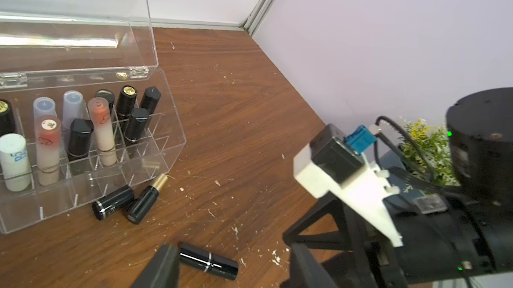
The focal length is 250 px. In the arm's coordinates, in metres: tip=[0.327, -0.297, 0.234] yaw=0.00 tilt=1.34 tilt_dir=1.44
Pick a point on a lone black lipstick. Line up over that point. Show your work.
Lone black lipstick: at (207, 261)
Going straight down, the gripper lands: below the image
Gap right in the image ≈ 0.073 m
Gap up in the image ≈ 0.064 m
Image right, in the arm's axes = (cos(yaw), sin(yaw)) = (cos(0.00), sin(0.00)) = (1.000, 0.000)
Image up, in the arm's axes = (-sin(yaw), cos(yaw)) = (0.000, 1.000)
Move = gap right · image right + gap up · image up = 0.073 · (1.000, 0.000) + 0.064 · (0.000, 1.000) = (0.073, 0.064) m
New position = tip + move = (0.327, -0.297) + (0.073, 0.064) = (0.400, -0.233) m
Length of the move = √(0.073² + 0.064²) = 0.097 m
Already lined up (within 0.02 m)? 0.097 ≥ 0.02, so no
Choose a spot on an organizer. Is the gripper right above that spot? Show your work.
Organizer: at (146, 174)
Going straight down, the gripper lands: below the image
Gap right in the image ≈ -0.017 m
Gap up in the image ≈ 0.144 m
Image right, in the arm's axes = (cos(yaw), sin(yaw)) = (cos(0.00), sin(0.00)) = (1.000, 0.000)
Image up, in the arm's axes = (-sin(yaw), cos(yaw)) = (0.000, 1.000)
Move = gap right · image right + gap up · image up = -0.017 · (1.000, 0.000) + 0.144 · (0.000, 1.000) = (-0.017, 0.144) m
New position = tip + move = (0.327, -0.297) + (-0.017, 0.144) = (0.310, -0.153) m
Length of the move = √((-0.017)² + 0.144²) = 0.145 m
Lined up (within 0.02 m)? 0.145 ≥ 0.02, so no
